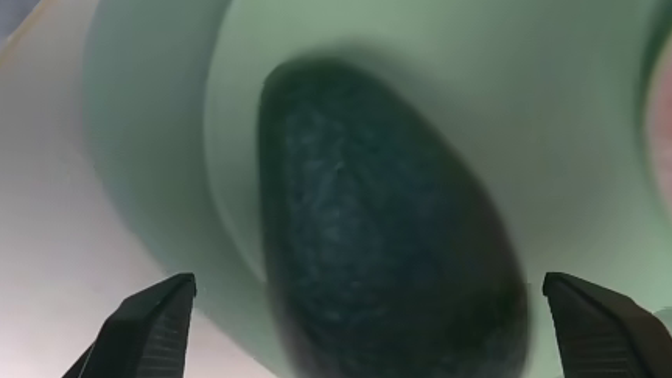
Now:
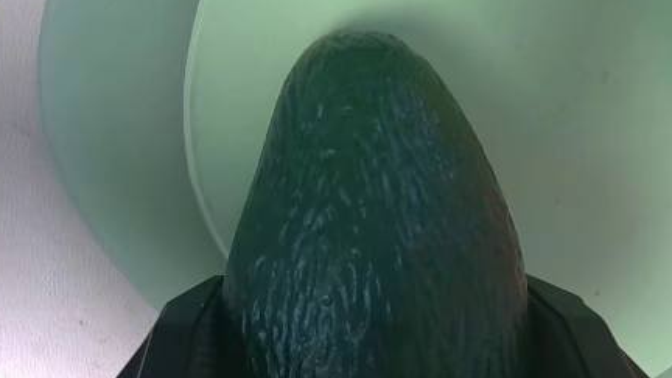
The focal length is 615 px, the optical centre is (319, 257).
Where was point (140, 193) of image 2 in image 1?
[160, 185]
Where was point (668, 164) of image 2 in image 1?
[611, 185]
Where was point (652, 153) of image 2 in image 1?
[598, 175]
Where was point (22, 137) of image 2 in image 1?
[60, 131]
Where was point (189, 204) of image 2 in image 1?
[201, 197]
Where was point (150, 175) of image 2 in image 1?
[169, 170]
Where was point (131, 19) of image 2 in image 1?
[162, 35]
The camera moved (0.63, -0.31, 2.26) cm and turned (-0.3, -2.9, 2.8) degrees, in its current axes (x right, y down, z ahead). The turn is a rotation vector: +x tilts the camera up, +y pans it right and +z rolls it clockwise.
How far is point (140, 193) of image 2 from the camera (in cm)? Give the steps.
Match in image 1: (160, 185)
Lens distortion: small
Corrected for the turn = (160, 185) rotated by (0.3, 2.9, -2.8) degrees = (189, 190)
Shift in x = 189 - 140 = 49 px
Pixels from centre = 189 - 319 = -130 px
Depth = (focal length × move right - pixels from centre × move ahead) / shift = (615 × 0.63 - (-130) × 2.26) / 49 = (387.45 - (-293.8)) / 49 = 681.25 / 49 = 13.9 cm
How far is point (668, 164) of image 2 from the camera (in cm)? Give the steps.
Match in image 1: (611, 185)
Lens distortion: small
Corrected for the turn = (611, 185) rotated by (0.3, 2.9, -2.8) degrees = (646, 165)
Shift in x = 646 - 668 = -22 px
Pixels from centre = 646 - 319 = 327 px
Depth = (focal length × move right - pixels from centre × move ahead) / shift = (615 × 0.63 - 327 × 2.26) / (-22) = (387.45 - 739.02) / (-22) = -351.57 / (-22) = 16.0 cm
